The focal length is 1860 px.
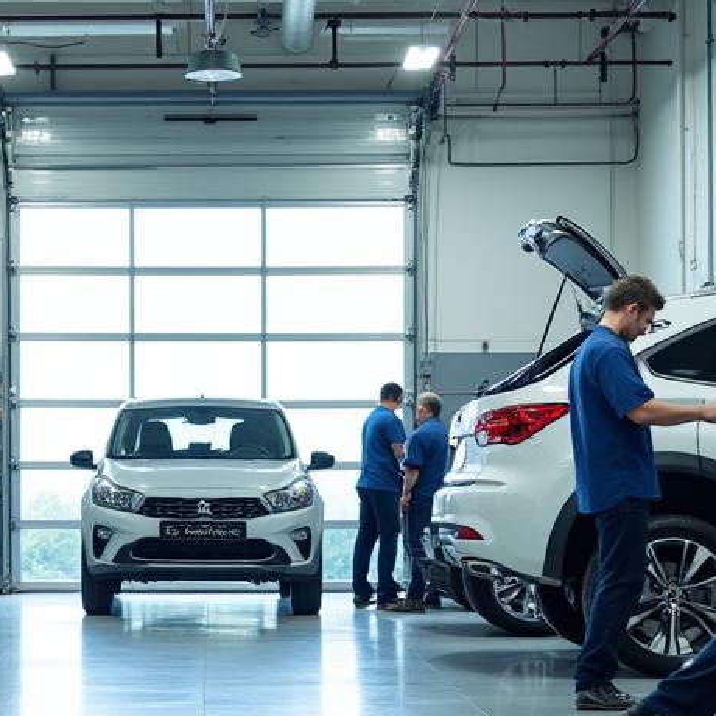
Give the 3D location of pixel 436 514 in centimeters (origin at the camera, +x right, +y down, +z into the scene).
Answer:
(40, 80, 950)

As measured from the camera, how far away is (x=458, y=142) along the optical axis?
20127 mm

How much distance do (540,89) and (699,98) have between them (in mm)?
2933

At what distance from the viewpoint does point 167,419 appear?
45.4 ft

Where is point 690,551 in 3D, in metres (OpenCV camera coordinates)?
(1.47, 0.86, 8.40)

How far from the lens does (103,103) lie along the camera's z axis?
1988cm

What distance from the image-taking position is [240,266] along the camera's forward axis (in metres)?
19.9

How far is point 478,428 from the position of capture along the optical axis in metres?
9.10

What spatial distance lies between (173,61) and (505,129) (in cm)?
361

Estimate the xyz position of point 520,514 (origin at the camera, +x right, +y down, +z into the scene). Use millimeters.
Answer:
(746, 723, 8652)

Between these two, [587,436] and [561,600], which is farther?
[561,600]

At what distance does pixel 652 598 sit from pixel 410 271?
11709 mm

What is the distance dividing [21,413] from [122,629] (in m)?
7.80

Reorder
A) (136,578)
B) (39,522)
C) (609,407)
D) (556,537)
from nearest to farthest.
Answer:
(609,407) < (556,537) < (136,578) < (39,522)

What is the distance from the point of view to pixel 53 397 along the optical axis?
19.6 meters

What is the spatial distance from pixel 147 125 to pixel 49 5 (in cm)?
165

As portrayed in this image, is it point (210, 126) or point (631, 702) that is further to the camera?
point (210, 126)

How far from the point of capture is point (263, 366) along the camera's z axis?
64.9 ft

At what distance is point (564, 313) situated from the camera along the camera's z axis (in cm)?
1966

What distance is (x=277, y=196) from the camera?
65.5 feet

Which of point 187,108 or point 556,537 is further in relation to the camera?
point 187,108

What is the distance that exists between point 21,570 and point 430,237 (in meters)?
5.57

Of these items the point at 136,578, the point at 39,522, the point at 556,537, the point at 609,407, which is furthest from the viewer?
the point at 39,522
